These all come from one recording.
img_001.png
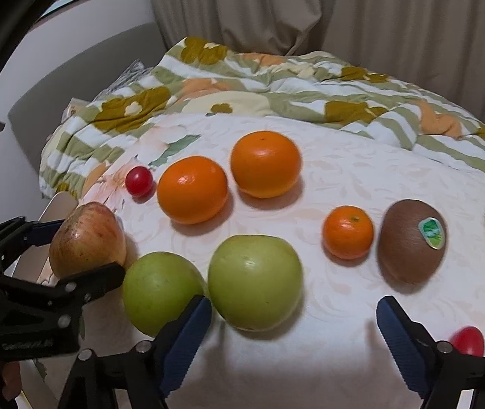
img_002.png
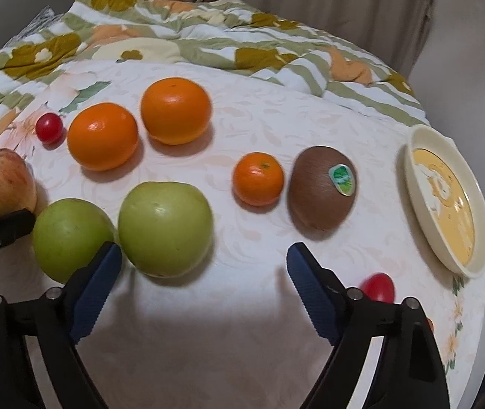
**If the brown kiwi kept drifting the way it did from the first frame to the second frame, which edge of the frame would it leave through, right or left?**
Left.

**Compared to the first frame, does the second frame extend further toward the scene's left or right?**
Right.

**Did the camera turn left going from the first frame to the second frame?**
No.

